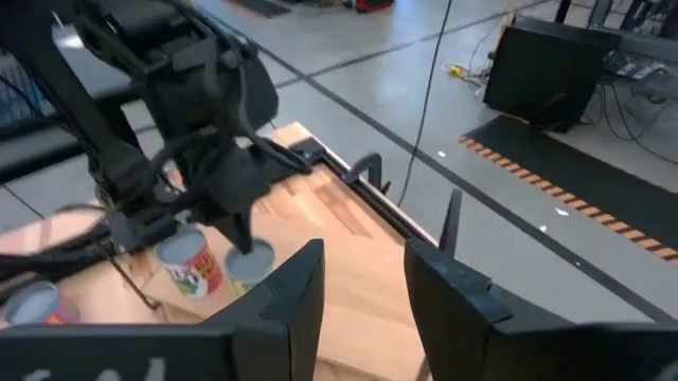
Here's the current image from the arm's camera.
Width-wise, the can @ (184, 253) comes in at 6 cm.
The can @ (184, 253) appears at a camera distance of 45 cm.
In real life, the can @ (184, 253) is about 9 cm long.
